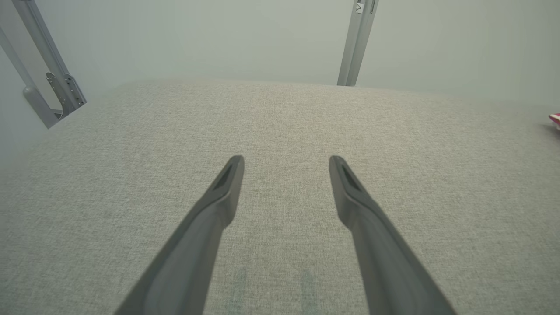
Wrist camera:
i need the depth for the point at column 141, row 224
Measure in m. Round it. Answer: Roughly 0.17 metres.
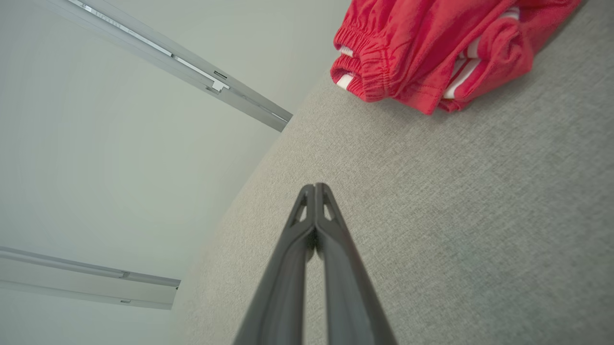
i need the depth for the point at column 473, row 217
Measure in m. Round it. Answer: Roughly 0.13 metres.
